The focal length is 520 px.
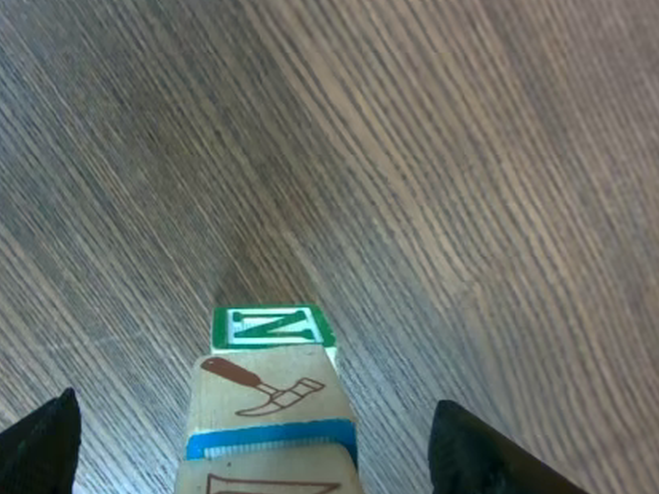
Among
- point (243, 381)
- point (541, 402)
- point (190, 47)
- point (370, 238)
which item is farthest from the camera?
point (541, 402)

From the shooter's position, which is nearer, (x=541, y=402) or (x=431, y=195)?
(x=431, y=195)

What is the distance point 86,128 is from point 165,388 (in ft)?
0.248

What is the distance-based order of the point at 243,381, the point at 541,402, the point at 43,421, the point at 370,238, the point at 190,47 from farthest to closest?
the point at 541,402
the point at 370,238
the point at 190,47
the point at 243,381
the point at 43,421

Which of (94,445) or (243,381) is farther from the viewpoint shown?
(94,445)

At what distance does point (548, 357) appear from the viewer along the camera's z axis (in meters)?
0.167

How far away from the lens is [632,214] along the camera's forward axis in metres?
0.161

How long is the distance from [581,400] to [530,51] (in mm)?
107

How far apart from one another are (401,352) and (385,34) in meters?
0.089

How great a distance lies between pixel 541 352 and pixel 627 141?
6.5 centimetres

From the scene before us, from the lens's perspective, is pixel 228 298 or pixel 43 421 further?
pixel 228 298

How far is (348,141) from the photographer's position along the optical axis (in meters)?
0.139

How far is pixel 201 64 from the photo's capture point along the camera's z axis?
126mm

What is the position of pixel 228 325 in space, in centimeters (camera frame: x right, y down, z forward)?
(-2.6, 2.0, 12.8)

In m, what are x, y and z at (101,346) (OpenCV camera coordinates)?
(-0.064, 0.028, 0.138)

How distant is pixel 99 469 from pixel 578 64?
0.177 m

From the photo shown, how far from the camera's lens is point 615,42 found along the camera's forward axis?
0.147 m

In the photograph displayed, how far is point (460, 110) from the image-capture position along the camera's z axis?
143mm

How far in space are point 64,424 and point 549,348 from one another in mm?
138

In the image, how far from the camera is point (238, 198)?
0.136 m

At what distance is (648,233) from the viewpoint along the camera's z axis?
164 mm

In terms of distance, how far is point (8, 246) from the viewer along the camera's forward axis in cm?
12.7

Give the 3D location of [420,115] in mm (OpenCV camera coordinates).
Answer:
(23, -35, 141)
